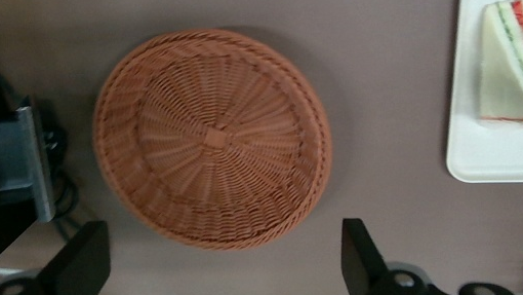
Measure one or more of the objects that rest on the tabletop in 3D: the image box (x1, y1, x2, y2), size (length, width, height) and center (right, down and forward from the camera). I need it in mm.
brown wicker basket: [93, 30, 331, 249], [282, 281, 61], [-60, -9, 512] mm

